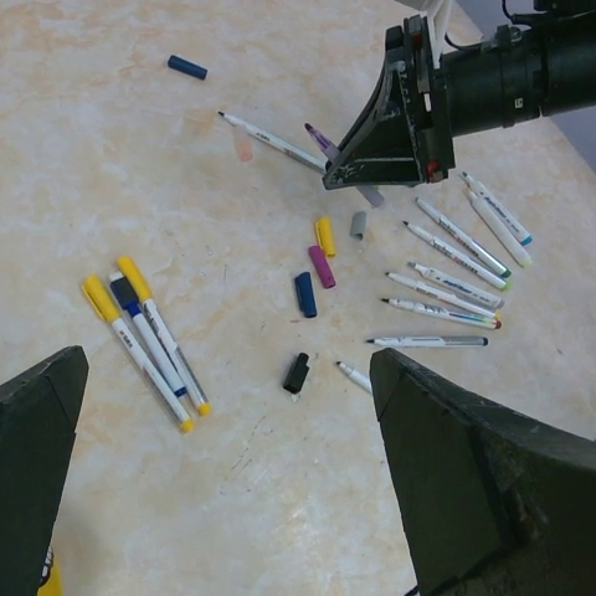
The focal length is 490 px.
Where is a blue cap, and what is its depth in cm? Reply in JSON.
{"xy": [304, 292], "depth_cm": 43.2}
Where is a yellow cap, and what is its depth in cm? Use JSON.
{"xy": [126, 263], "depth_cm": 39.0}
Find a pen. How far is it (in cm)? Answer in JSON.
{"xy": [94, 292], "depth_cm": 37.3}
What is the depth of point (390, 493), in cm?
38.6
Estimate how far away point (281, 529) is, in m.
0.35
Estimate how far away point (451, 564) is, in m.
0.10
